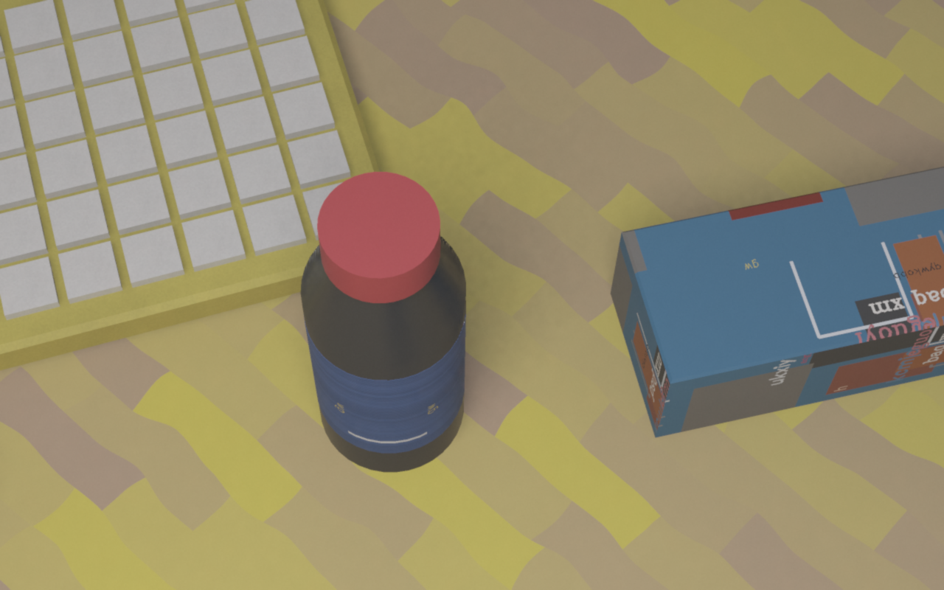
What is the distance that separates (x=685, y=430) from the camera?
50.6cm

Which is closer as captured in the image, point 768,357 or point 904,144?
point 768,357

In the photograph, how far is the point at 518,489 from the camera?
0.498 m

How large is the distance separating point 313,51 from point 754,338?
176 millimetres

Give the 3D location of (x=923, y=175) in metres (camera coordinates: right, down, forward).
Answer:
(0.134, -0.035, 0.503)

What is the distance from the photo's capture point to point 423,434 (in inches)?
18.94

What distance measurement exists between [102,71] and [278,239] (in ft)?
0.280

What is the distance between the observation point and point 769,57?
22.47 inches

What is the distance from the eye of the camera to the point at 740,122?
559 mm

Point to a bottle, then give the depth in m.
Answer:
(386, 324), 0.425 m

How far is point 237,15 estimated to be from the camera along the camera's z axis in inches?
21.86

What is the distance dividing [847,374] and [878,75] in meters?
0.123

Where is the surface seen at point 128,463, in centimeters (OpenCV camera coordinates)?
(-10.1, 5.0, 50.0)

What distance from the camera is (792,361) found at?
47.8 centimetres

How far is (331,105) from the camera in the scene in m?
0.543

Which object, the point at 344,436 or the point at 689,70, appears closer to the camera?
the point at 344,436

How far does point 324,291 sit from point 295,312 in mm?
98
